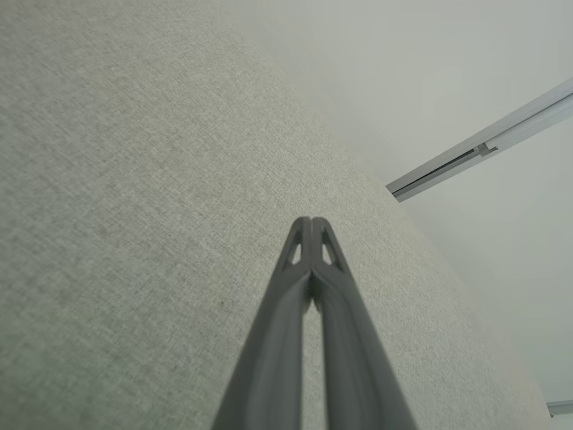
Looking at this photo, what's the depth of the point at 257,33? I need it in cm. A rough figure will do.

It's roughly 63 cm from the lens.

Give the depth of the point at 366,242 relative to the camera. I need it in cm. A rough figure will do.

About 28 cm from the camera.

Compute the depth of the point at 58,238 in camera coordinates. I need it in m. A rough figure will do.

Close to 0.13 m.

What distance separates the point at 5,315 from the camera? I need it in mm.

It's about 107 mm away.

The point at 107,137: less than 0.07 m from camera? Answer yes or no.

no

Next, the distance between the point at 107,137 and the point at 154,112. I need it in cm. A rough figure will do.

It comes to 4 cm.

